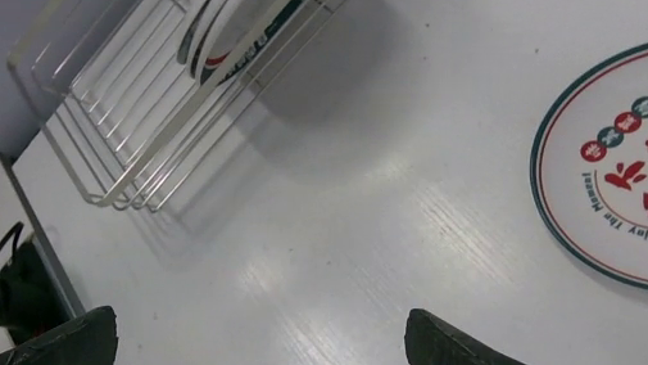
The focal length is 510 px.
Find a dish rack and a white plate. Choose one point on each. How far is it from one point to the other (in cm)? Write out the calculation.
Dish rack: pixel (134, 126), depth ≈ 67.3 cm
White plate: pixel (605, 149), depth ≈ 40.6 cm
Gap across the image ≈ 46.6 cm
Depth gap = 67.3 - 40.6 = 26.7 cm
Distance = sqrt(gap across the image^2 + depth gap^2) = sqrt(46.6^2 + 26.7^2) = 53.7 cm
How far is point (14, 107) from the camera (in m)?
0.773
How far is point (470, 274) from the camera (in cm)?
43.7
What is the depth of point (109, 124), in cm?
69.7
